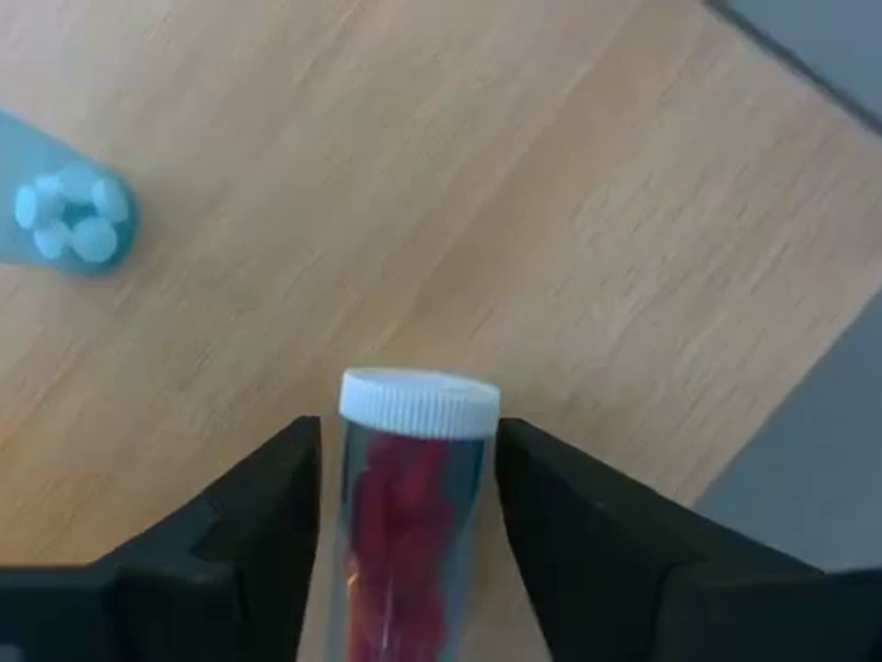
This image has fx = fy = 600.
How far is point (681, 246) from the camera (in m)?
0.111
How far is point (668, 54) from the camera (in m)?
0.110
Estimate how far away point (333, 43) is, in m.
0.115
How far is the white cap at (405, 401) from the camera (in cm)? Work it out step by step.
Actual size ~ 2.5 cm
Endpoints: (341, 393), (498, 413)
Apparent size = sqrt((498 - 341)**2 + (413 - 393)**2) = 158 px
Distance from the camera = focal length * actual size / apparent size = 600 * 2.5 / 158 = 9.5 cm
